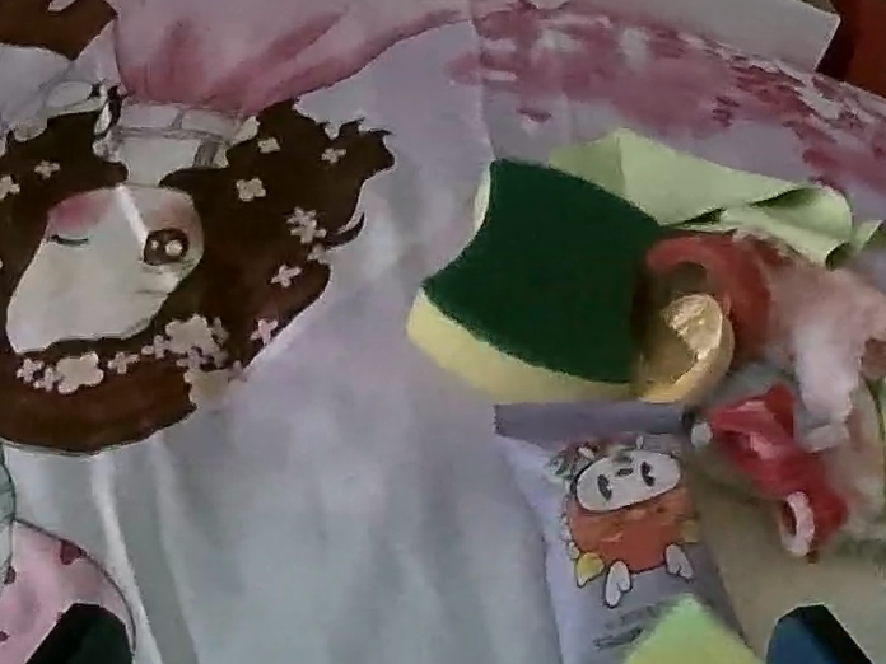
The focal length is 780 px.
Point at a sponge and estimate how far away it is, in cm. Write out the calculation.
Pixel: (535, 302)
Edges: (455, 259), (633, 325)
Size in the image = √((633 - 455)² + (325 - 259)²) = 190 px
True size ≈ 6.4 cm
Depth = focal length × true size / size in the image = 780 × 6.4 / 190 = 26.3 cm
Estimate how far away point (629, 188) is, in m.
0.347
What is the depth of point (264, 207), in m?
0.304
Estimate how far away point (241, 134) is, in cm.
32.6
